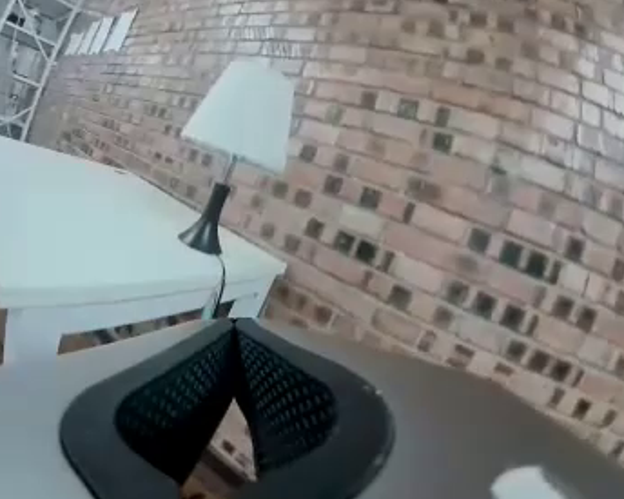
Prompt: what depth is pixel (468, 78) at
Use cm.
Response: 57.7

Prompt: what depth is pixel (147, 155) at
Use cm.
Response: 90.2

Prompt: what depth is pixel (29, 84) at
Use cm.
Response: 124.4

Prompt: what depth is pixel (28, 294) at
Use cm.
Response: 17.1

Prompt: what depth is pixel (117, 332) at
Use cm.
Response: 95.6

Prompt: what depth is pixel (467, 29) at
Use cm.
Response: 55.9

